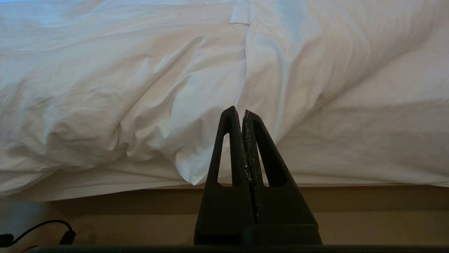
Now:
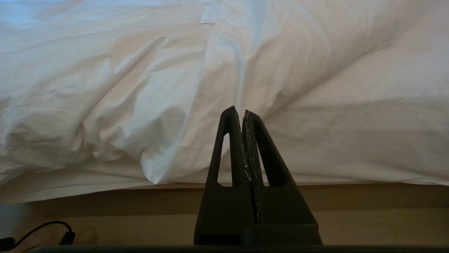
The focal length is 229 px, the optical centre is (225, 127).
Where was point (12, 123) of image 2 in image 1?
[53, 122]
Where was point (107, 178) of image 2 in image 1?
[134, 177]
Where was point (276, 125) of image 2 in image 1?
[310, 126]
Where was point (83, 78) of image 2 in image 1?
[122, 77]
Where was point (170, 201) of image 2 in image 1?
[189, 201]
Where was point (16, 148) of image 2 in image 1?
[54, 147]
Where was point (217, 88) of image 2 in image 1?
[260, 89]
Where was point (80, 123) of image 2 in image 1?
[118, 122]
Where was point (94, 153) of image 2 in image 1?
[128, 153]
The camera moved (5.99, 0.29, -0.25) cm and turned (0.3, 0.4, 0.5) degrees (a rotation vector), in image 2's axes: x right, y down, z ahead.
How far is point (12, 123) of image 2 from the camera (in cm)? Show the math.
Same point in image 1: (53, 122)
Lens distortion: small
Without the rotation = (53, 122) rotated by (-0.3, -0.4, -0.5) degrees = (50, 125)
Disparity in x = 50 - 12 = 38 px
Pixels from centre = 50 - 225 = -175 px
Depth = (focal length * move right - pixels from centre * move ahead) / disparity = (229 * 5.99 - (-175) * (-0.25)) / 38 = (1371.71 - 43.75) / 38 = 1327.96 / 38 = 34.9 cm
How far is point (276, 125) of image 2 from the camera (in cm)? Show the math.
Same point in image 1: (310, 126)
Lens distortion: small
Without the rotation = (310, 126) rotated by (-0.3, -0.4, -0.5) degrees = (308, 126)
Disparity in x = 308 - 276 = 32 px
Pixels from centre = 308 - 225 = 83 px
Depth = (focal length * move right - pixels from centre * move ahead) / disparity = (229 * 5.99 - 83 * (-0.25)) / 32 = (1371.71 - (-20.75)) / 32 = 1392.46 / 32 = 43.5 cm
